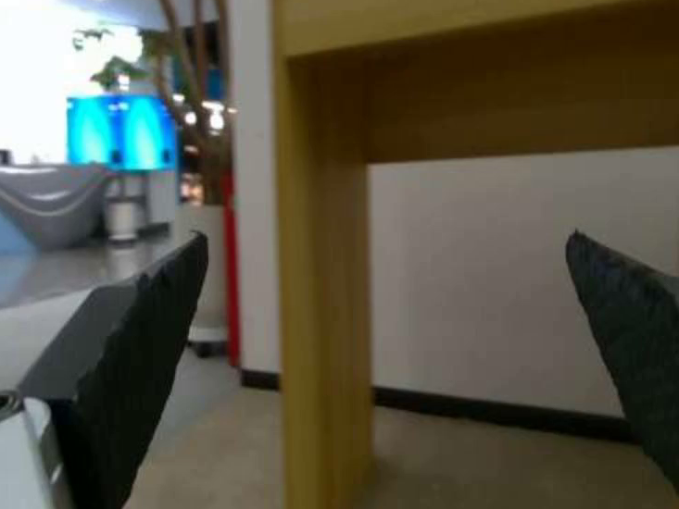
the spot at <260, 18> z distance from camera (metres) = 1.55
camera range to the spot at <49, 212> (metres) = 6.44
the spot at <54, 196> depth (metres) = 6.48
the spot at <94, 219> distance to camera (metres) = 6.92
